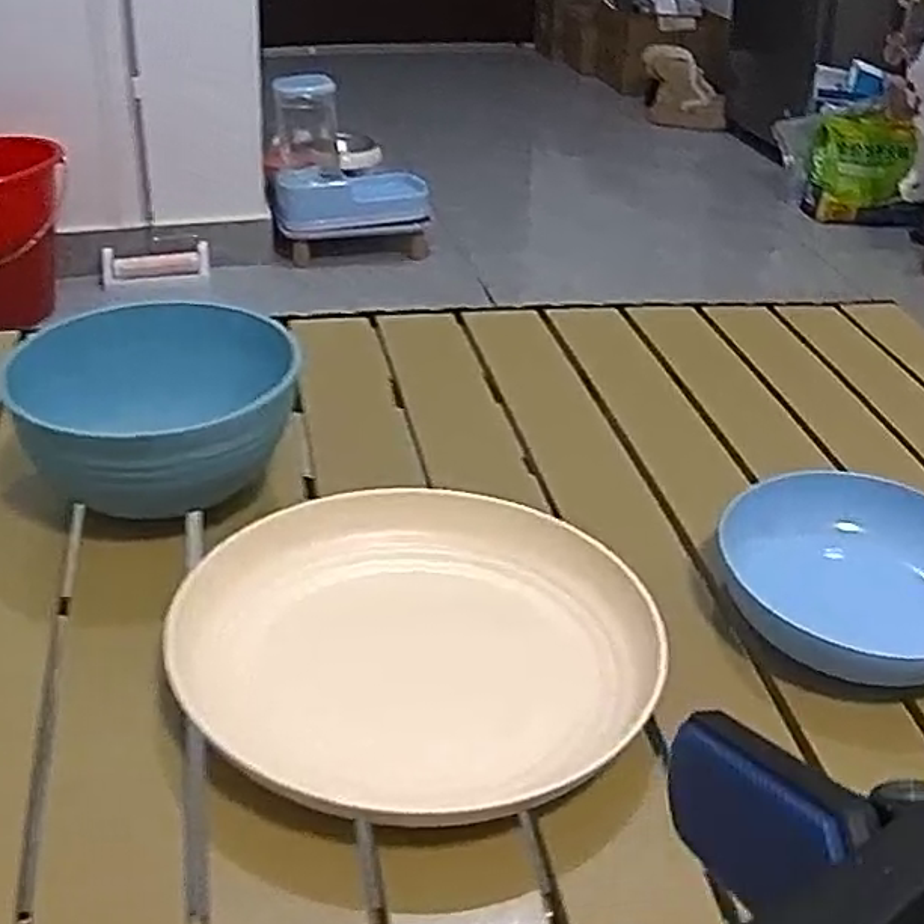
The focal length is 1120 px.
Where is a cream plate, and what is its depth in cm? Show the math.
Position in the image: (392, 656)
Edges: (165, 657), (665, 657)
Apparent size = 665 - 165 = 500 px
Real size ≈ 19.4 cm
Distance from the camera = focal length · real size / apparent size = 1120 · 19.4 / 500 = 43.5 cm
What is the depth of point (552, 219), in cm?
237.6
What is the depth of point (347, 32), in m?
4.115
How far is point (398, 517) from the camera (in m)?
0.506
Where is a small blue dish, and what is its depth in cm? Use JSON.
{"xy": [870, 581], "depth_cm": 47.3}
